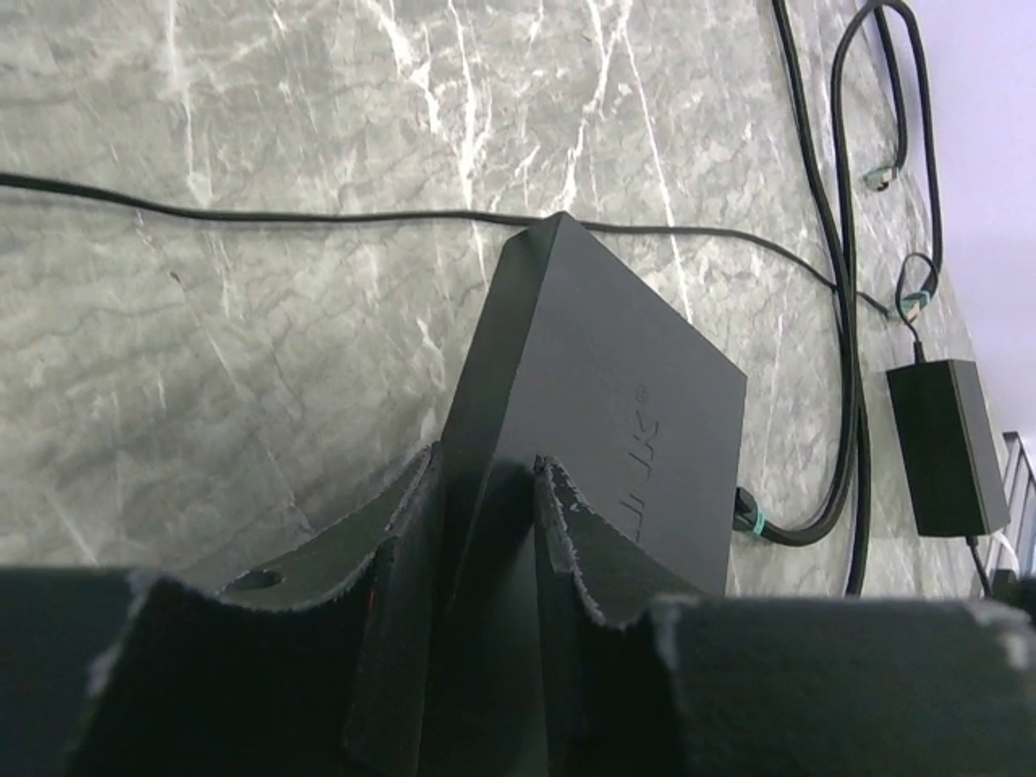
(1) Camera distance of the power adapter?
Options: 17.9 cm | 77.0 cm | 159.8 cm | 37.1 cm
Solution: 37.1 cm
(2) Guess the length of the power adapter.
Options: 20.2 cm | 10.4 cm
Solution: 10.4 cm
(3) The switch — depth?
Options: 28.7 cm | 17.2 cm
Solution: 17.2 cm
